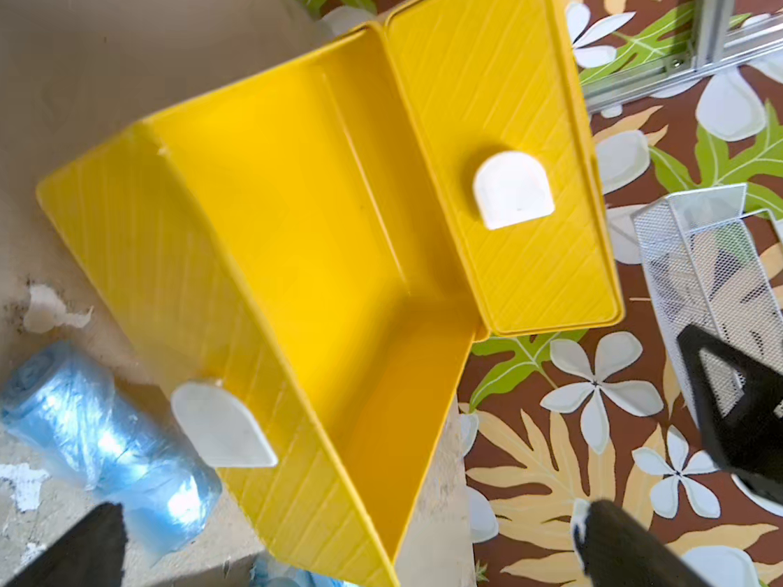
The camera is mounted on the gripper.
### How far off is the blue roll near 103,444 from whoever took this picture? A rough figure will do. Tell me briefly.
0.19 m or so.

### Longest visible extent of the blue roll near 103,444? A rough figure will do. Answer in a sentence.
It's about 0.11 m long.

